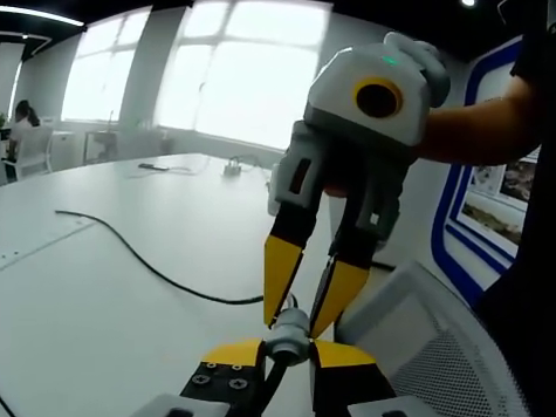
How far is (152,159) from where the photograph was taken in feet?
4.703

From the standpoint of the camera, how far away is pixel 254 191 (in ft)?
3.852

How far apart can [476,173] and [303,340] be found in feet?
6.757

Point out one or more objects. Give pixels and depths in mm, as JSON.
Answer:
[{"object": "gland", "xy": [288, 343], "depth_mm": 105}]

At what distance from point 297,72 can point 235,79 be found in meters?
0.670

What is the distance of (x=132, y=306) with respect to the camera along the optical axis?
299mm

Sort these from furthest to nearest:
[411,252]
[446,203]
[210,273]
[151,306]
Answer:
[411,252] → [446,203] → [210,273] → [151,306]

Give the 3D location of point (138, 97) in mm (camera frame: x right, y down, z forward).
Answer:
(-1844, -1507, 2693)

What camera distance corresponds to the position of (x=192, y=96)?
257.3 cm

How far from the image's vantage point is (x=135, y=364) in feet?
0.685

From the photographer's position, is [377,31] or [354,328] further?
[377,31]

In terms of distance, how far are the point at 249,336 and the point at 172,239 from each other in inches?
12.48

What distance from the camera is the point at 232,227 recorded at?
0.685m

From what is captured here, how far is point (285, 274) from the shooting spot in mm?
135

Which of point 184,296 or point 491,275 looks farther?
point 491,275

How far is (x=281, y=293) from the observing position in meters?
0.132

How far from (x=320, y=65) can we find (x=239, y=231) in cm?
215.6

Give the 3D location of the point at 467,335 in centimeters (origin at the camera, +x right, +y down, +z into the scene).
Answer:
(19.6, 12.6, 17.5)
